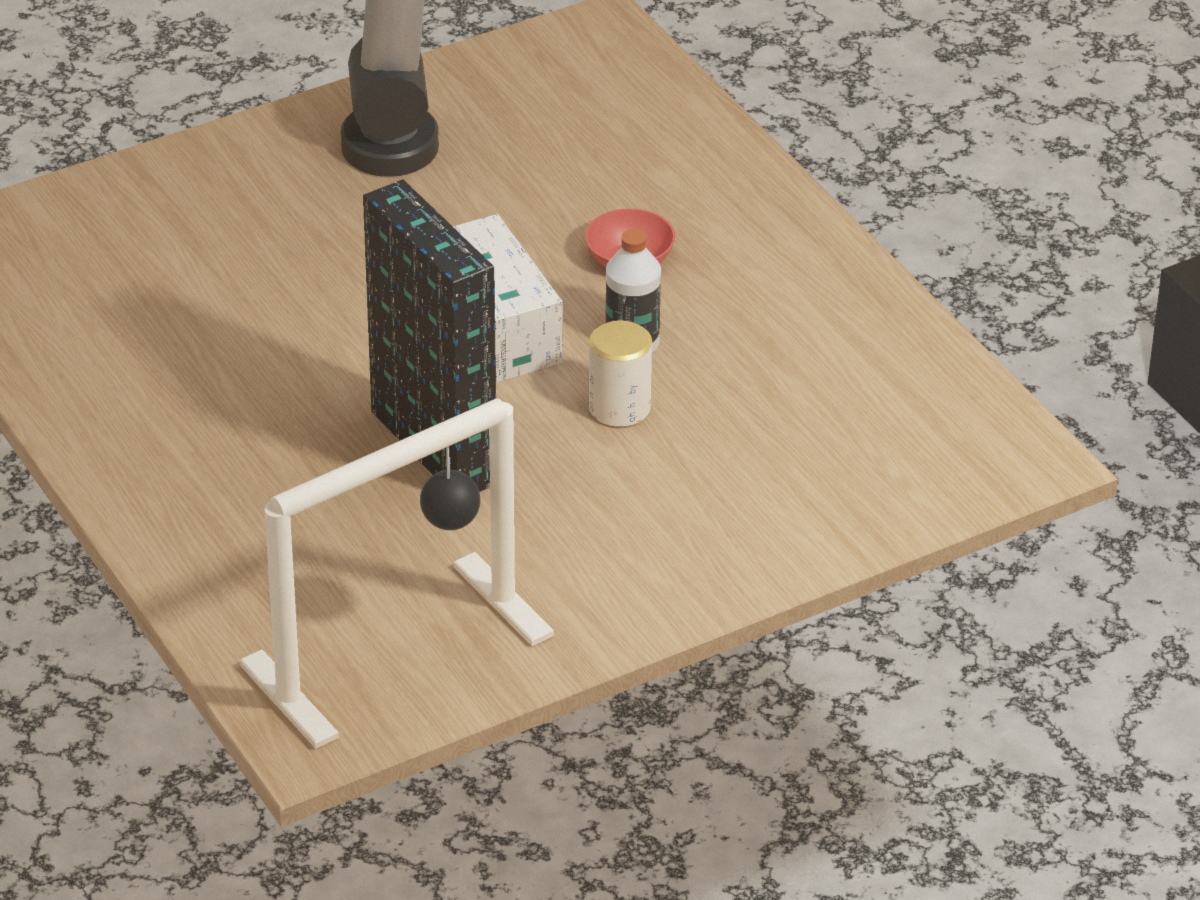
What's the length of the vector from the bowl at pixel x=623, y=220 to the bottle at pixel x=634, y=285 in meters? 0.25 m.
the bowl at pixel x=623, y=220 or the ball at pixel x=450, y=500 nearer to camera The ball.
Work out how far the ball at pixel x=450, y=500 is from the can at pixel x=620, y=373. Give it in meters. 0.43 m.
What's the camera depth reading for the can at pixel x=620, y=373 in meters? 4.82 m.
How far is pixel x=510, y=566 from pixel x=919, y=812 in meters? 1.28 m.
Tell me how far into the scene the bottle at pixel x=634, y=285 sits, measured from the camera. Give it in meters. 4.90 m.
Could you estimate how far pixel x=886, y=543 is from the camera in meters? 4.72 m.
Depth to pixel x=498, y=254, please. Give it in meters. 4.97 m.
